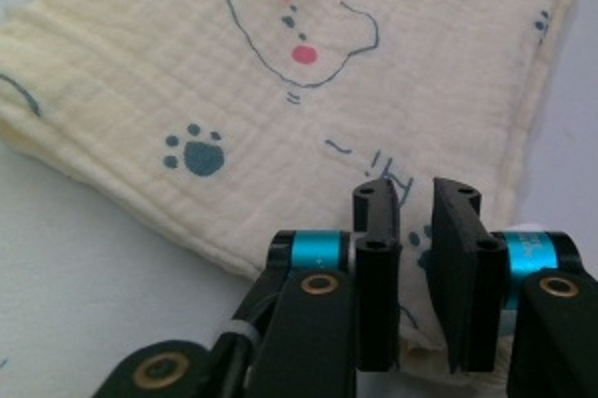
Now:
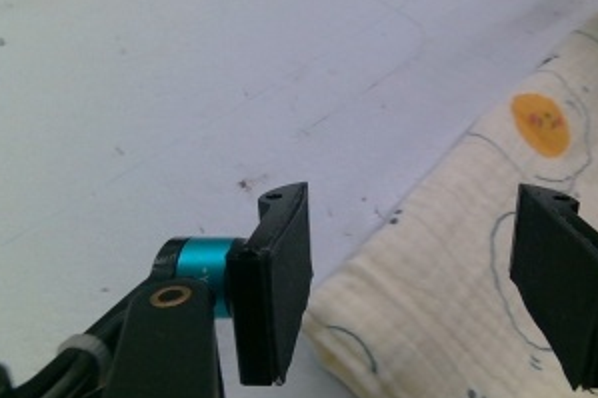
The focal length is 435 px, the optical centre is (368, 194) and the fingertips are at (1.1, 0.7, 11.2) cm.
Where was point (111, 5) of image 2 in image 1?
out of view
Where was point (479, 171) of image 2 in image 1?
out of view
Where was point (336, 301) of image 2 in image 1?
out of view
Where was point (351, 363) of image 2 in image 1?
[4, 110]
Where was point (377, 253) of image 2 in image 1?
out of view
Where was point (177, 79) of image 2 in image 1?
out of view
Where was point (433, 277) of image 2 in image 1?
[133, 11]
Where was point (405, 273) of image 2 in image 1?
[91, 10]
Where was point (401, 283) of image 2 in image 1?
[87, 23]
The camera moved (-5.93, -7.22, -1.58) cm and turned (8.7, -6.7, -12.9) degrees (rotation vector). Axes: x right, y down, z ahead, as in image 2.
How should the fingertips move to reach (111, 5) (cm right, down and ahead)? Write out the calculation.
In image 1: out of view, so can't triangulate
Depth ≈ 25.3 cm
Right of the camera ≈ -15.1 cm
Down from the camera ≈ -11.2 cm
From the fingertips = (right, down, depth) − fingertips = (-15.1, -11.2, 25.3) − (1.1, 0.7, 11.2) = (-16.2, -11.9, 14.1) cm
Is that point where the fingertips would close? no
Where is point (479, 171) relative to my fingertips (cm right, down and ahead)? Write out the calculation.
In image 1: out of view, so can't triangulate
Depth ≈ 19.0 cm
Right of the camera = (x − centre x) × depth / focal length = (479 − 368) × 19.0 / 435 = 4.8 cm
Down from the camera = (y − centre y) × depth / focal length = (171 − 194) × 19.0 / 435 = -1.0 cm
From the fingertips = (right, down, depth) − fingertips = (4.8, -1.0, 19.0) − (1.1, 0.7, 11.2) = (3.7, -1.7, 7.8) cm
Is that point where the fingertips would close? no
